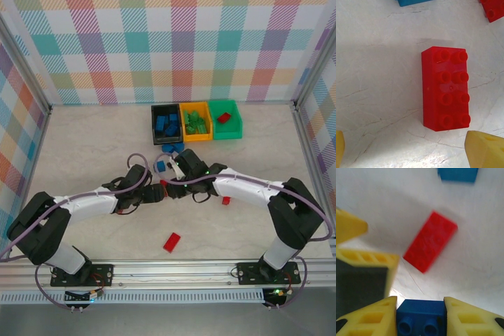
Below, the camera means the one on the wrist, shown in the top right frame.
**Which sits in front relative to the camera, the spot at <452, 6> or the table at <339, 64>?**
The table at <339, 64>.

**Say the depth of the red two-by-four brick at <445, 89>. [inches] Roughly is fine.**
5 inches.

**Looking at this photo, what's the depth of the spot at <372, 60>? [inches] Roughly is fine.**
5 inches.

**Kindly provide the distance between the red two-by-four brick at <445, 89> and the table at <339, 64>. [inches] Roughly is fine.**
3 inches.

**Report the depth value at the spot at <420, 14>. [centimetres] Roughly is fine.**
14 centimetres.

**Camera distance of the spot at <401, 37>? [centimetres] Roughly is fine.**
13 centimetres.

